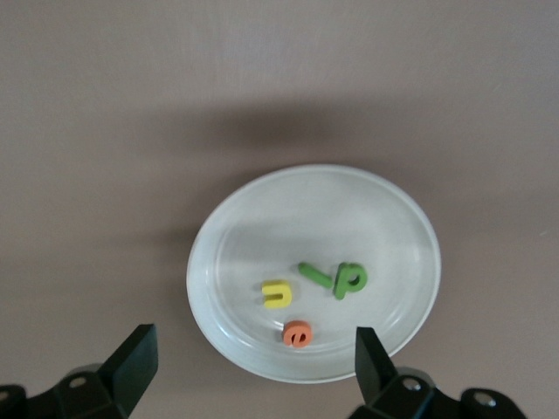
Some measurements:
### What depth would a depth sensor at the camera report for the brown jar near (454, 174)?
The camera can't see the brown jar from here.

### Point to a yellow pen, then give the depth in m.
The camera can't see the yellow pen from here.

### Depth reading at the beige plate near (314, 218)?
0.268 meters

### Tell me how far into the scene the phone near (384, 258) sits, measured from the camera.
I can't spot any phone.

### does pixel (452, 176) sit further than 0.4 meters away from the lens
No

